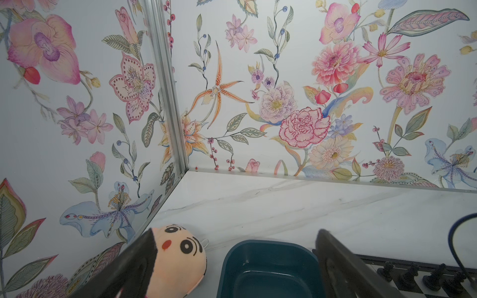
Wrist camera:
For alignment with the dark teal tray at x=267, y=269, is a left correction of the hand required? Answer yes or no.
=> no
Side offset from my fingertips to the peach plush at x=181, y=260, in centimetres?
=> 8.5 cm left
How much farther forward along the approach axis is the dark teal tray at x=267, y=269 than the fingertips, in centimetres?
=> 12.2 cm
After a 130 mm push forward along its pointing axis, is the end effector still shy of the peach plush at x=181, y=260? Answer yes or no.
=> no
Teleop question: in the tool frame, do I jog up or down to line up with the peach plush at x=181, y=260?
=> down
